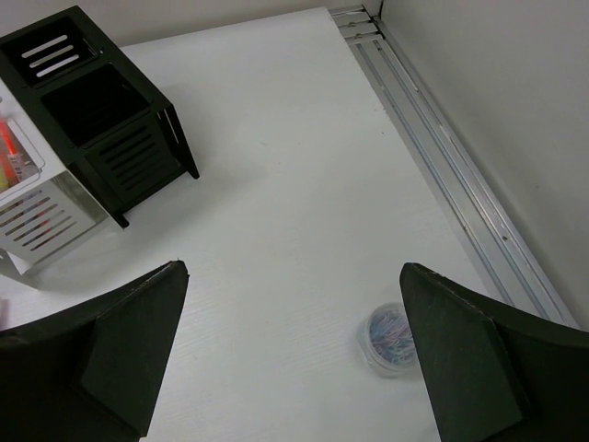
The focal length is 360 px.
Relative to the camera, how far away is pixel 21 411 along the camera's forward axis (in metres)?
0.063

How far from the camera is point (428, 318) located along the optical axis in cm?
11.7

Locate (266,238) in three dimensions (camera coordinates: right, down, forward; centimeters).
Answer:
(-2.8, 2.2, 41.6)

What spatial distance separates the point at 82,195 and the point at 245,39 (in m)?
0.355

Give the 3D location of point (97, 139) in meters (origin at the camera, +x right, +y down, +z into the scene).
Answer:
(-0.169, -0.070, 0.313)

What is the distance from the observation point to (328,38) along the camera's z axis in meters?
0.563

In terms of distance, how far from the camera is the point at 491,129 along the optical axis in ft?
1.591

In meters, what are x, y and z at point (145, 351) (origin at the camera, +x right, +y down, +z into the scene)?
(-0.045, 0.041, 0.112)

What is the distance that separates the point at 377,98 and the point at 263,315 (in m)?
0.337

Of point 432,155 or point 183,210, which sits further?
point 432,155

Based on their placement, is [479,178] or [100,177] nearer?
[100,177]

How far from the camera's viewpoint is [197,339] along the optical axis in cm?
36.7

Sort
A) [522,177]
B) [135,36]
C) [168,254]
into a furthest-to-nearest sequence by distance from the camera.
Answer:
[135,36] → [522,177] → [168,254]

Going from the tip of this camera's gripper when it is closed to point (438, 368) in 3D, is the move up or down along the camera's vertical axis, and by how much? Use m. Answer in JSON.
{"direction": "down", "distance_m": 0.025}

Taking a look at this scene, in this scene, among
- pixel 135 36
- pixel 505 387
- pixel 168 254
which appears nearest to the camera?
pixel 505 387

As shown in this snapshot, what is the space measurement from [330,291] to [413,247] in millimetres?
110

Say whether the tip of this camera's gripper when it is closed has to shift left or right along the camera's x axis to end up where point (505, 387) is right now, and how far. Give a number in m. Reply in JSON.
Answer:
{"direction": "right", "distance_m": 0.044}

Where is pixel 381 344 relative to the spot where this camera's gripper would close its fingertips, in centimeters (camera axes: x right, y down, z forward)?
(8.1, 9.2, 17.7)

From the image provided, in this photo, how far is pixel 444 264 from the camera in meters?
0.405

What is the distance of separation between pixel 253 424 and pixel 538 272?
0.363 metres

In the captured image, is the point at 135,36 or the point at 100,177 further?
the point at 135,36

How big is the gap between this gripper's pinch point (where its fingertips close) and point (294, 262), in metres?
0.256

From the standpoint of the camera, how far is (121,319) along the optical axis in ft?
0.319

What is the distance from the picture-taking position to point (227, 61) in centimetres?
53.7

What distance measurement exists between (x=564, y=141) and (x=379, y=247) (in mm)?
232

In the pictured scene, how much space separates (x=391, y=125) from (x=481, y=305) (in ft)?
1.419

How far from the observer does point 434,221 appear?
1.408ft
